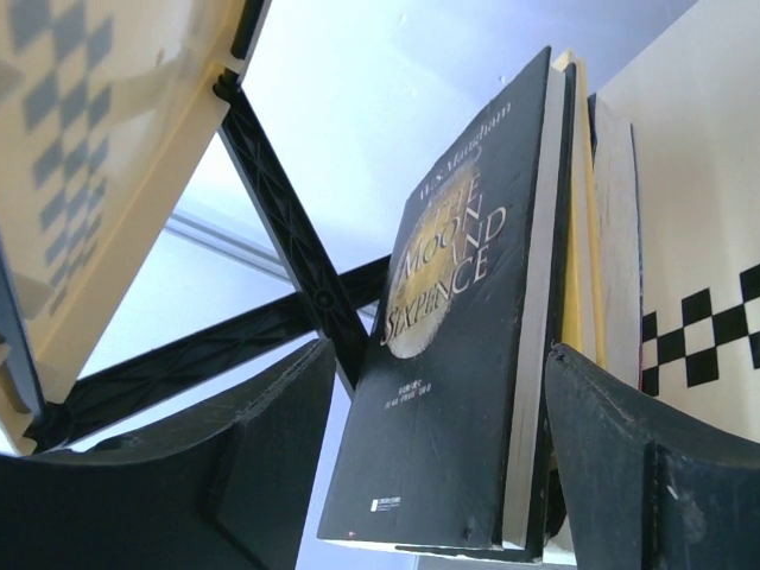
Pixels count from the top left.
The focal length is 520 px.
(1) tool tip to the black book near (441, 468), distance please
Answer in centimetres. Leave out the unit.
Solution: 4.6
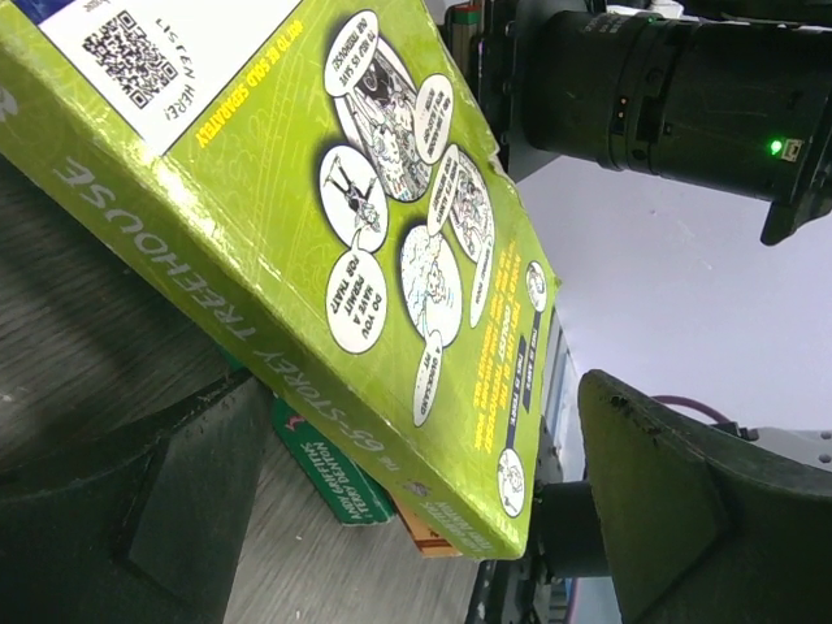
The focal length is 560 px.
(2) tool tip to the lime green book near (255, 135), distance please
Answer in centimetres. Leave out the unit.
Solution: 7.3
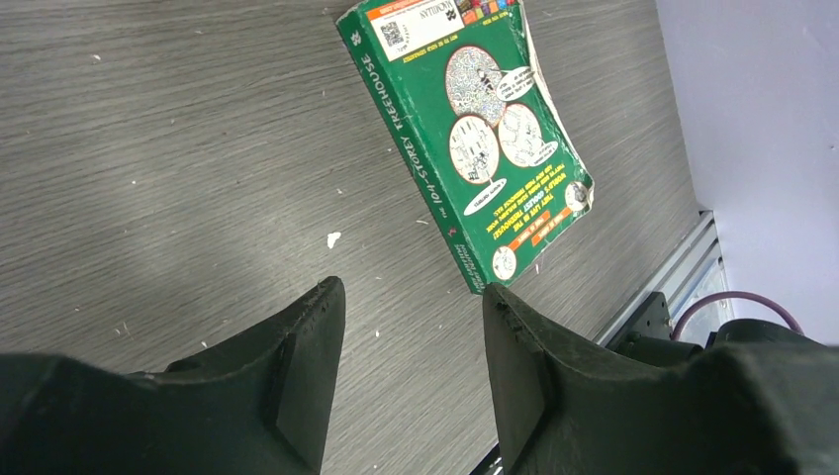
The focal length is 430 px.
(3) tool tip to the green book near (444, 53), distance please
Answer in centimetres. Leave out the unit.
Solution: 17.5
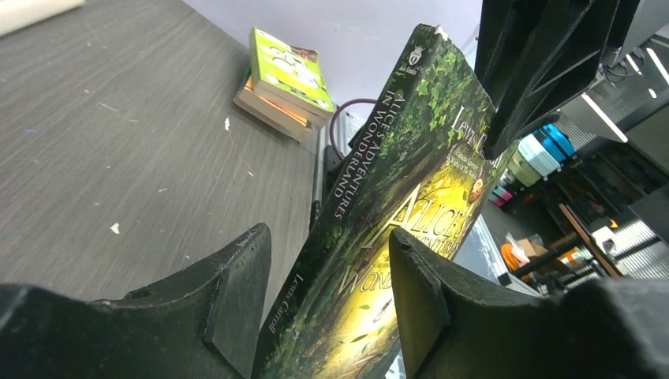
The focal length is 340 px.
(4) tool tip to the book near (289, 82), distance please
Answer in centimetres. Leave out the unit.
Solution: 43.0
